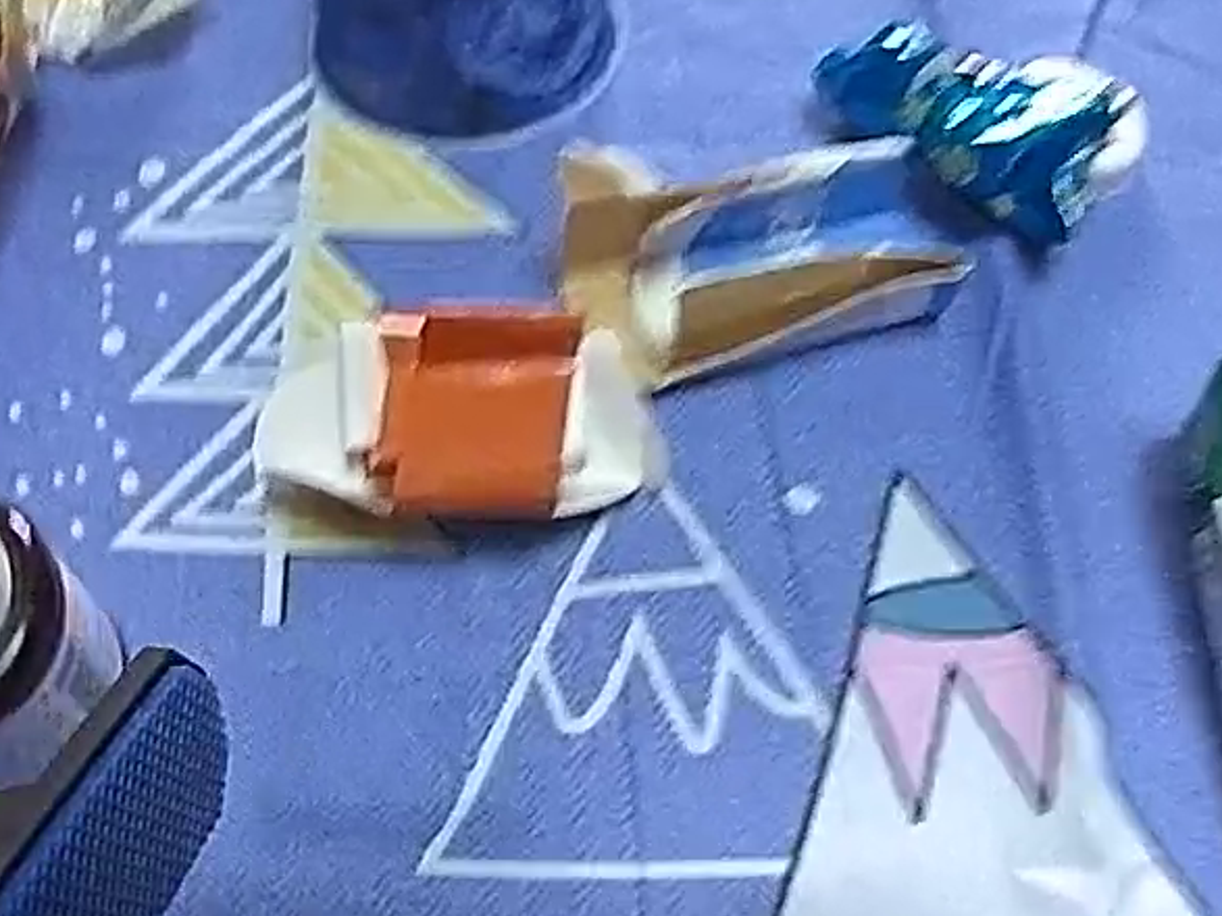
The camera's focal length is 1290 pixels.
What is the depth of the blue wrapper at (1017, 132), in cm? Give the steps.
Actual size ~ 6.5 cm
Endpoints: (867, 37), (1099, 184)
Size in the image = sqrt((1099 - 867)**2 + (184 - 37)**2) = 275 px
Distance from the camera = focal length * actual size / size in the image = 1290 * 6.5 / 275 = 30.5 cm
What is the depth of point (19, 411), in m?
0.253
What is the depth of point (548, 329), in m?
0.233
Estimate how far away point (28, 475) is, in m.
0.245
